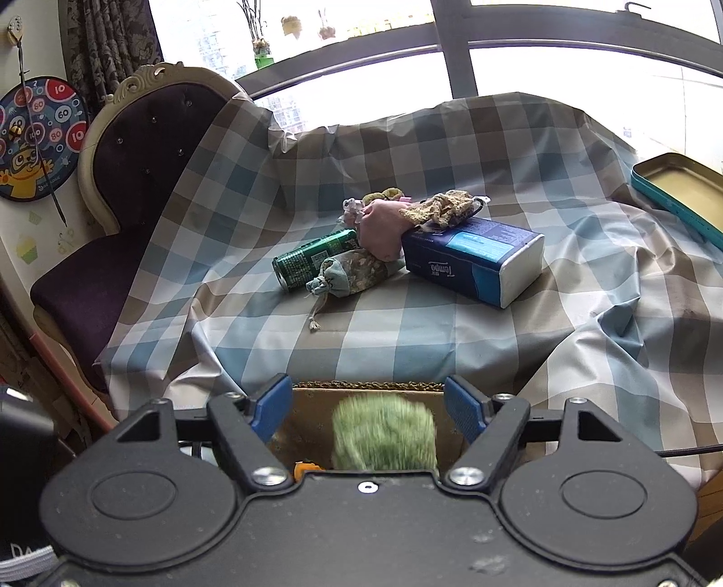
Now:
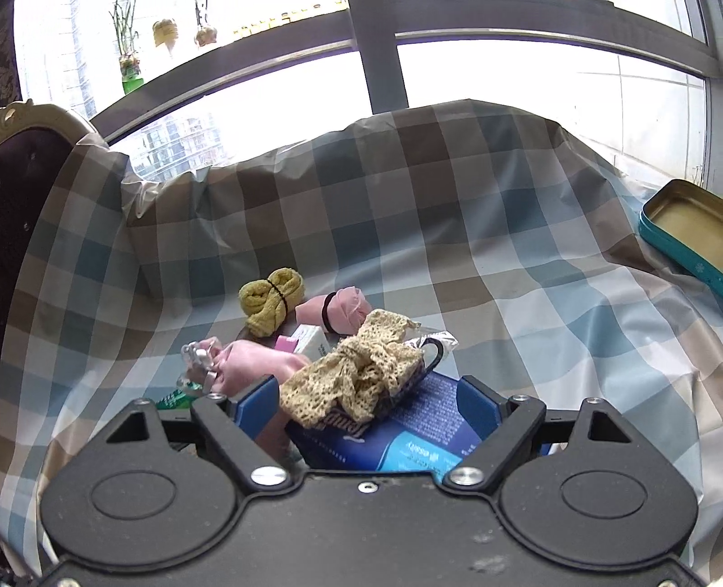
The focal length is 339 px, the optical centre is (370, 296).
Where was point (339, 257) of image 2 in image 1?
[427, 188]
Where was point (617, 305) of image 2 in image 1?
[603, 218]
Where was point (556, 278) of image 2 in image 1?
[567, 206]
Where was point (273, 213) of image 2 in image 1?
[385, 157]
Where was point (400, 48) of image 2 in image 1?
[472, 51]
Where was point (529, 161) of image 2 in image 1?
[558, 135]
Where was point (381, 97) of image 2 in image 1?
[459, 86]
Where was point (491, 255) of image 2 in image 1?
[528, 193]
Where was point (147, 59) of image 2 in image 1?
[275, 44]
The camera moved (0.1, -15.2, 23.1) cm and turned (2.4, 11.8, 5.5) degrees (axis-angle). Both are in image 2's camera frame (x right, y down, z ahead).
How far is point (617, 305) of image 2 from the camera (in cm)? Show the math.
Match in image 1: (603, 218)
Lens distortion: too large to triangulate
Depth by eye ≈ 30.1 cm
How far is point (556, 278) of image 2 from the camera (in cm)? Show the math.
Match in image 1: (567, 206)
Lens distortion: too large to triangulate
Depth by eye ≈ 37.4 cm
